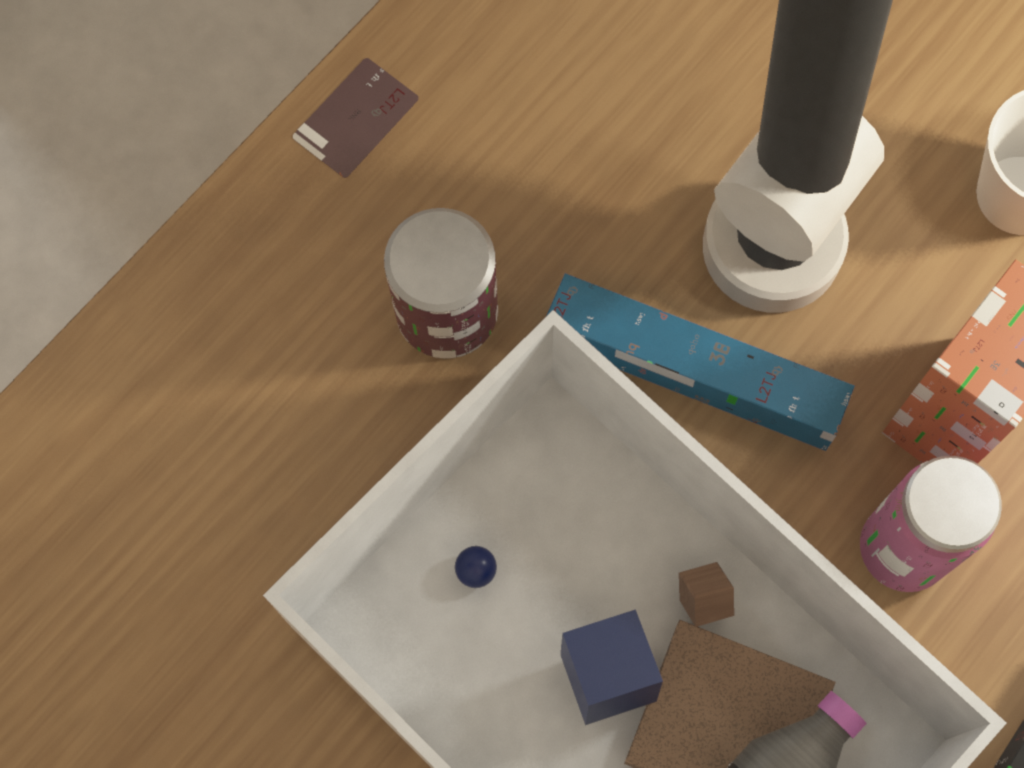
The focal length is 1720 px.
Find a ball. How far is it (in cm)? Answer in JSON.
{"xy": [475, 567], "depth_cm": 115.9}
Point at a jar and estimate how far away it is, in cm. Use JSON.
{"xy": [930, 523], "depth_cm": 104.7}
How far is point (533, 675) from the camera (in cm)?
116.6
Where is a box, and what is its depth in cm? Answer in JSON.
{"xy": [971, 383], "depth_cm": 105.8}
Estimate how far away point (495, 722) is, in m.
1.16
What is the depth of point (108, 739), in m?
1.16
